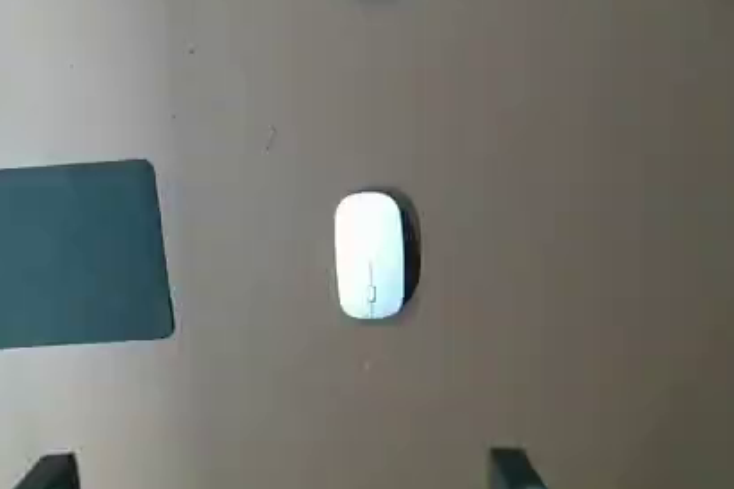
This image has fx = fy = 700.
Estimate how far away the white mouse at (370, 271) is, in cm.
61.6
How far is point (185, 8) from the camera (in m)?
0.573
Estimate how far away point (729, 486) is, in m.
0.648
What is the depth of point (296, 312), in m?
0.623
